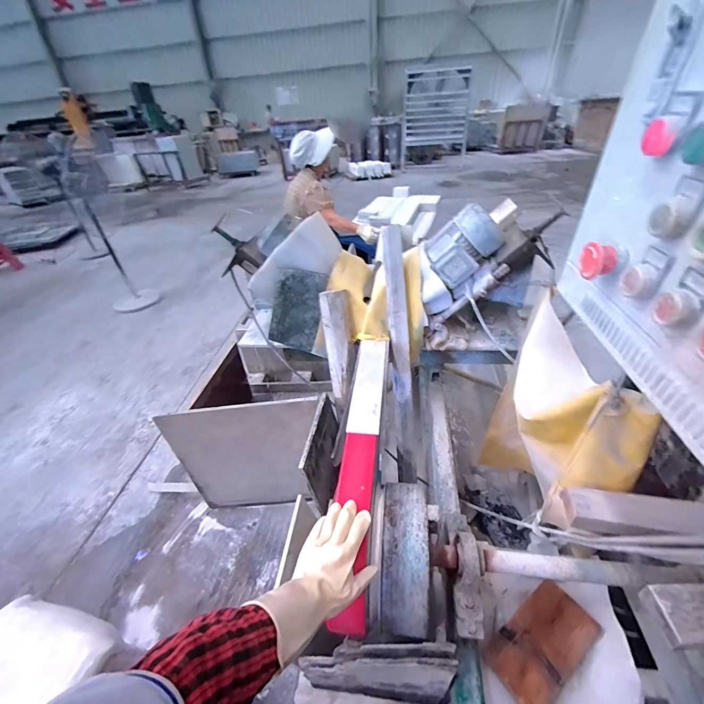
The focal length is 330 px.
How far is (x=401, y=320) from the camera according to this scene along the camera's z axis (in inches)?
39.72

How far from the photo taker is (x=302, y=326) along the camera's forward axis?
105.2cm

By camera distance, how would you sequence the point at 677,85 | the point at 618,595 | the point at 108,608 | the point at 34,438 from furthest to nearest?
1. the point at 34,438
2. the point at 108,608
3. the point at 618,595
4. the point at 677,85

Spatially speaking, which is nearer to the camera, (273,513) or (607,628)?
(607,628)

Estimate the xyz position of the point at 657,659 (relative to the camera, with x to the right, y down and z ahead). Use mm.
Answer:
(637, 641, 694)

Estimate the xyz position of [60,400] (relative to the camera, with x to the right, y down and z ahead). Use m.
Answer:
(-1.447, 0.241, 1.653)

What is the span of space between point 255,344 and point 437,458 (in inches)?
27.58

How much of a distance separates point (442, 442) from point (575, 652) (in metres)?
0.517

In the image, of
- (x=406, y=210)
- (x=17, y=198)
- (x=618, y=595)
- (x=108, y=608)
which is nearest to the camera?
(x=618, y=595)

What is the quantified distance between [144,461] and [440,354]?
1358mm

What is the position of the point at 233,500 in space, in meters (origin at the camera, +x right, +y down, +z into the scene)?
(-0.474, 0.592, 1.327)

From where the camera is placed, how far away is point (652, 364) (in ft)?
0.989

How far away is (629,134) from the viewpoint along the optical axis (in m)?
0.329

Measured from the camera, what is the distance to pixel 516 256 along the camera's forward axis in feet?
3.050

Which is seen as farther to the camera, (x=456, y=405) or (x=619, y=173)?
(x=456, y=405)

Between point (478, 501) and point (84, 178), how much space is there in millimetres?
2335

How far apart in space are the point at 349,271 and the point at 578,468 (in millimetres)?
753

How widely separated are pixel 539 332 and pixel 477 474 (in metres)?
0.787

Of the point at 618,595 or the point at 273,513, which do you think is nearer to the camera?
the point at 618,595

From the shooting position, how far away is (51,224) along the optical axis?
2004 mm

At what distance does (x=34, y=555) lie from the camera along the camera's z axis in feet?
3.952

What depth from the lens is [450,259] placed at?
911mm

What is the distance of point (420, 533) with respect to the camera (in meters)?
0.592
